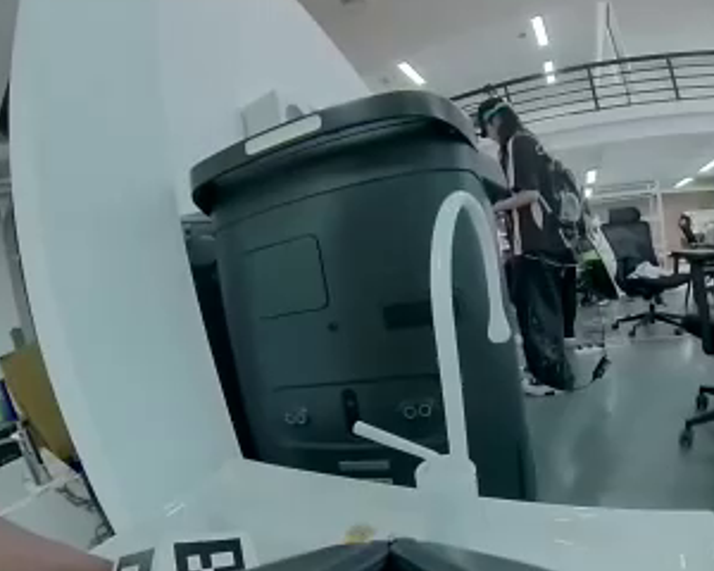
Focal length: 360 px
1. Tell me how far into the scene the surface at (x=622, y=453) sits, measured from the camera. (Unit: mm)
1048 mm.
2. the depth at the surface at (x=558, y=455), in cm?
117.8 cm.
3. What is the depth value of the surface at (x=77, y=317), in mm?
456 mm.
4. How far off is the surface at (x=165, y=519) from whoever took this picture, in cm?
42.4 cm.
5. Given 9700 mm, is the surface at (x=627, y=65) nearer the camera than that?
Yes.
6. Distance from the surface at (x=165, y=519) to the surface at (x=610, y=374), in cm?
223.3 cm.
